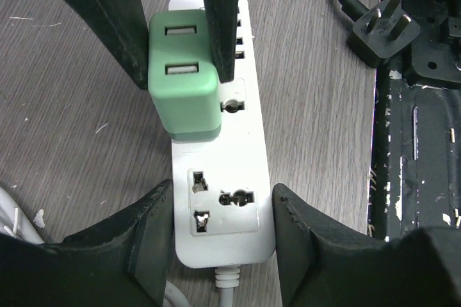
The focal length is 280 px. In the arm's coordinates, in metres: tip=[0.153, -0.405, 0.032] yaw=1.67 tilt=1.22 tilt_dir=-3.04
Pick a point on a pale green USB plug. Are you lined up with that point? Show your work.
Pale green USB plug: pixel (183, 76)
Going straight down, the gripper lands at: (223, 188)
Gap right in the picture ≈ -0.014 m
Gap up in the picture ≈ 0.027 m
Picture right, in the arm's axes = (cos(yaw), sin(yaw)) = (cos(1.67), sin(1.67)) = (-0.099, 0.995)
Picture up, in the arm's axes = (-sin(yaw), cos(yaw)) = (-0.995, -0.099)
Move = gap right × picture right + gap up × picture up = -0.014 × (-0.099, 0.995) + 0.027 × (-0.995, -0.099) = (-0.025, -0.017) m
New position = tip + move = (0.153, -0.405) + (-0.025, -0.017) = (0.128, -0.422) m
Length of the move = √((-0.025)² + (-0.017)²) = 0.030 m
Lined up (within 0.02 m)? 0.030 ≥ 0.02, so no
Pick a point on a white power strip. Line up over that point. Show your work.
White power strip: pixel (225, 231)
Going straight down, the gripper lands at: (223, 188)
Gap right in the picture ≈ 0.001 m
Gap up in the picture ≈ -0.024 m
Picture right, in the arm's axes = (cos(yaw), sin(yaw)) = (cos(1.67), sin(1.67)) = (-0.099, 0.995)
Picture up, in the arm's axes = (-sin(yaw), cos(yaw)) = (-0.995, -0.099)
Move = gap right × picture right + gap up × picture up = 0.001 × (-0.099, 0.995) + (-0.024) × (-0.995, -0.099) = (0.024, 0.003) m
New position = tip + move = (0.153, -0.405) + (0.024, 0.003) = (0.177, -0.402) m
Length of the move = √(0.024² + 0.003²) = 0.024 m
Already lined up (within 0.02 m)? 0.024 ≥ 0.02, so no
